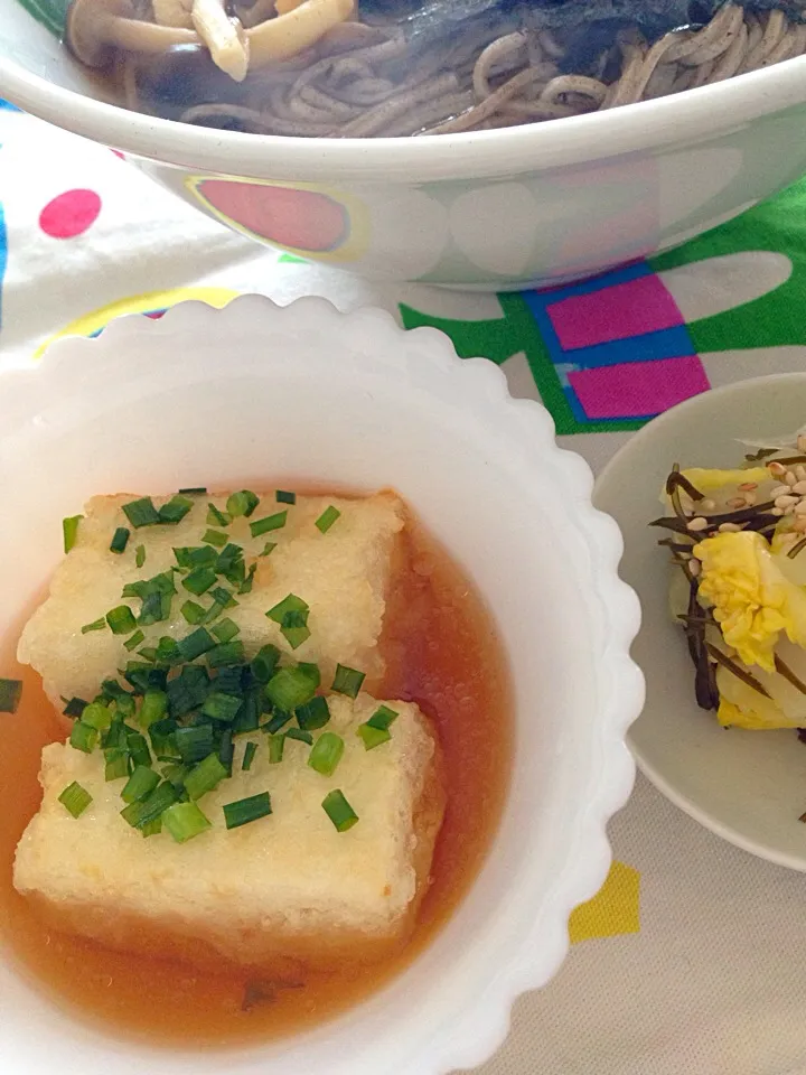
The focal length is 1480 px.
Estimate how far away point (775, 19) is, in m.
0.23
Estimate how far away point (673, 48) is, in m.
0.23
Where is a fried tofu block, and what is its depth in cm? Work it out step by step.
Position in the image: (252, 861)
Edges: (17, 885), (437, 831)
Size in pixels = √((437 − 17)² + (885 − 831)²) = 423 px
True size ≈ 6.2 cm
Depth = focal length × true size ÷ size in pixels = 1480 × 6.2 ÷ 423 = 21.7 cm
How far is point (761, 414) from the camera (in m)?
0.25
